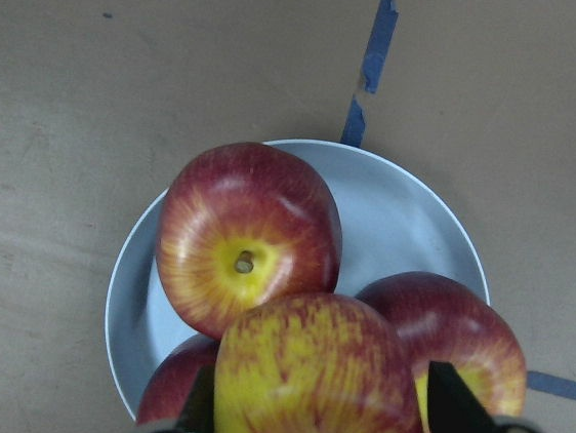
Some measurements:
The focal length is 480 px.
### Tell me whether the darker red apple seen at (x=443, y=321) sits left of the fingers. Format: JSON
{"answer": false}

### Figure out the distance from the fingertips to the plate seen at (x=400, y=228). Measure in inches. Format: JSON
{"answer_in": 3.8}

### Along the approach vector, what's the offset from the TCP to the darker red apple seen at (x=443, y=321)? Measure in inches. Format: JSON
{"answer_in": 0.6}

